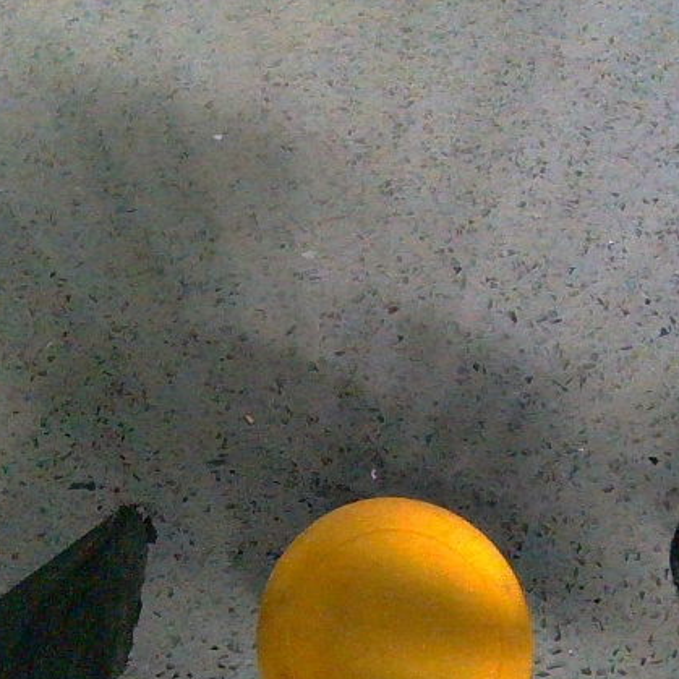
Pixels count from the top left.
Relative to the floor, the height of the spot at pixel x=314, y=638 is 74 millimeters.
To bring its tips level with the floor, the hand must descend 63 millimeters.
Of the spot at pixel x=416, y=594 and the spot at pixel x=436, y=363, the spot at pixel x=416, y=594 is higher.
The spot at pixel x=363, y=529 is 73 millimeters above the floor.
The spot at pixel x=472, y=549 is 74 millimeters above the floor.
